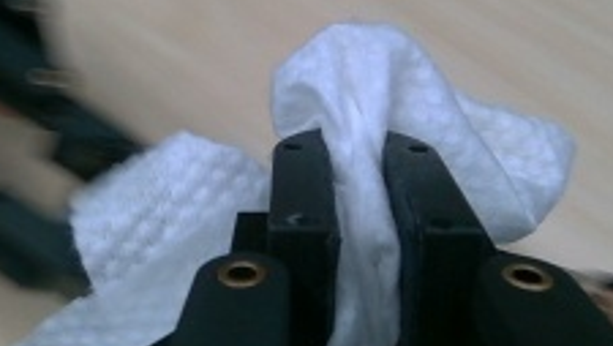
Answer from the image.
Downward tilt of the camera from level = 55°
